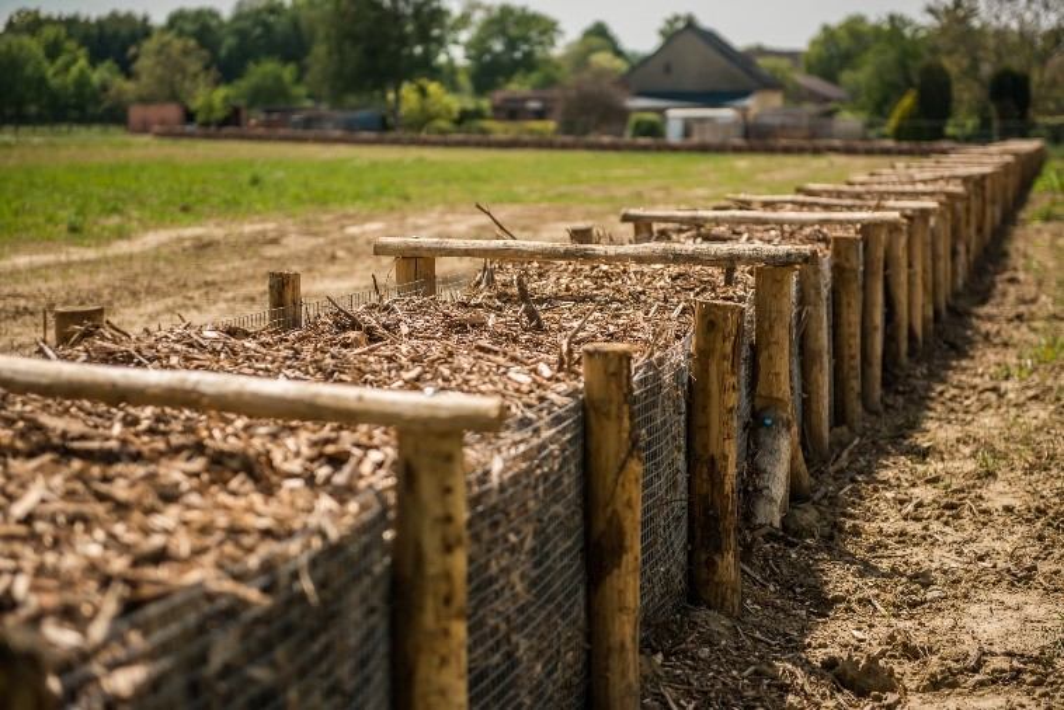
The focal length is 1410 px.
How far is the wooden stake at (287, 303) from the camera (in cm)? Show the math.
Edges: (284, 271), (286, 329)
True span: about 31.6 cm
Span in the image = sqrt((286 - 284)^2 + (329 - 271)^2) = 58 px
Distance = focal length * true span / span in the image = 1410 * 31.6 / 58 = 768.2 cm
